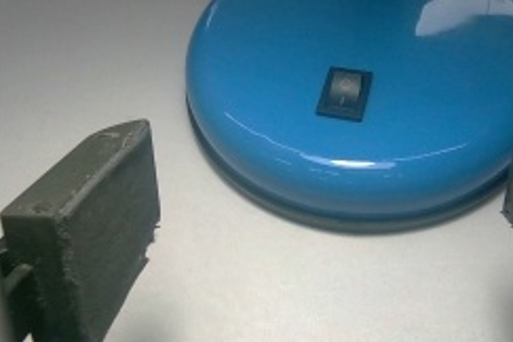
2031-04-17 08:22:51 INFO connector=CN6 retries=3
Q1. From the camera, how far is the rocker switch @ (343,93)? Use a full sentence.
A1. The range from the camera to the rocker switch @ (343,93) is 0.154 m.

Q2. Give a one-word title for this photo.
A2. Switch

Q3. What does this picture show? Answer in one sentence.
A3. A glossy blue rounded object with a black rocker switch sits on a pale surface, with a dark gripper finger at the left.

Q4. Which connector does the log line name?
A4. CN6

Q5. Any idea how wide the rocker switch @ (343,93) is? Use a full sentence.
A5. The physical width of the rocker switch @ (343,93) comes out to 0.015 m.

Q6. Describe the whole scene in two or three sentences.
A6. A shiny blue object with a rounded edge, which looks like the base of a lamp, rests on a plain whitish surface. A small black switch is set into its top, and light reflects off its glossy finish. A worn dark gripper finger comes in from the left, and a bit of another dark part shows at the right edge.

